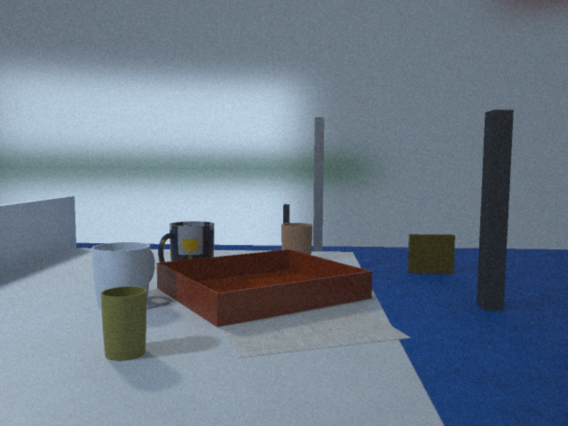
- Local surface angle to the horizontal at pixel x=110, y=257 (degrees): 90
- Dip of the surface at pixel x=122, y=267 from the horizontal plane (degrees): 89
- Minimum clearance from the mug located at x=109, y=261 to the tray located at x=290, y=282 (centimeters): 1.1
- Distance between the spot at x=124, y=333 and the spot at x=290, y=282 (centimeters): 25.6
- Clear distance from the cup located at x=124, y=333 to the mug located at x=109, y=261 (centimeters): 15.2
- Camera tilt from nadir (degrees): 84
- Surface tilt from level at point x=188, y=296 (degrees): 90
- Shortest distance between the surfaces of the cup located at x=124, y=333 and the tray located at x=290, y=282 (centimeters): 10.6
